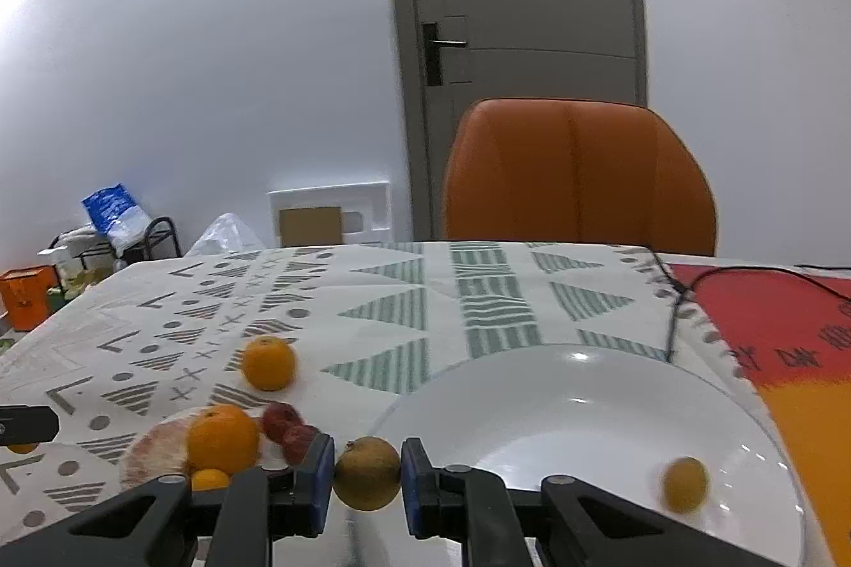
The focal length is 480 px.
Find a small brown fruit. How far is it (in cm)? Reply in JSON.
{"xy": [281, 417], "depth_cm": 26.5}
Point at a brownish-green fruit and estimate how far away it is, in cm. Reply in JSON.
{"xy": [366, 477], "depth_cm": 12.4}
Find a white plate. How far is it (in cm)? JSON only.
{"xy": [604, 417], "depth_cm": 23.9}
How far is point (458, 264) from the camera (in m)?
0.470
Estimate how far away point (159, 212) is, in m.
1.854
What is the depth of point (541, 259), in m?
0.466
